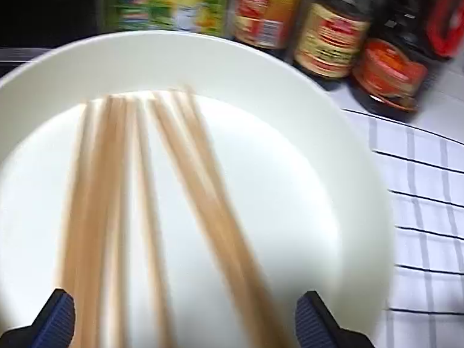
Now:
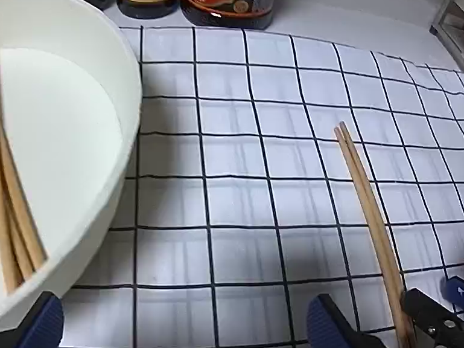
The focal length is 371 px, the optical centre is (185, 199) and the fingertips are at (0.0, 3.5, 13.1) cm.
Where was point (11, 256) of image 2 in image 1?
[255, 326]
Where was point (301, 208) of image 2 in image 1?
[447, 298]
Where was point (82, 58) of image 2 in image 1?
[294, 132]
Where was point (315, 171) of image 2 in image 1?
[455, 266]
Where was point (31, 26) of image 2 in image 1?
[240, 84]
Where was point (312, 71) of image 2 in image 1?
[456, 173]
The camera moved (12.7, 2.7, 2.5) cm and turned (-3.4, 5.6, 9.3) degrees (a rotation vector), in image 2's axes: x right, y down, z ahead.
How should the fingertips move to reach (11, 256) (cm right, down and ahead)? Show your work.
Same point in image 1: (255, 326)
Lens distortion: too large to triangulate
Depth ≈ 18.8 cm
Right of the camera ≈ -9.7 cm
Down from the camera ≈ 3.1 cm
Offset = (right, down, depth) − fingertips = (-9.7, 3.1, 18.8) − (0.0, 3.5, 13.1) = (-9.7, -0.4, 5.7) cm
Is that point where the fingertips would close? no
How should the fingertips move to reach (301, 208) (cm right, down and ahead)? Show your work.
Same point in image 1: (447, 298)
Lens distortion: too large to triangulate
Depth ≈ 25.0 cm
Right of the camera ≈ 8.1 cm
Down from the camera ≈ 0.6 cm
Offset = (right, down, depth) − fingertips = (8.1, 0.6, 25.0) − (0.0, 3.5, 13.1) = (8.1, -2.9, 11.9) cm
Is that point where the fingertips would close? no
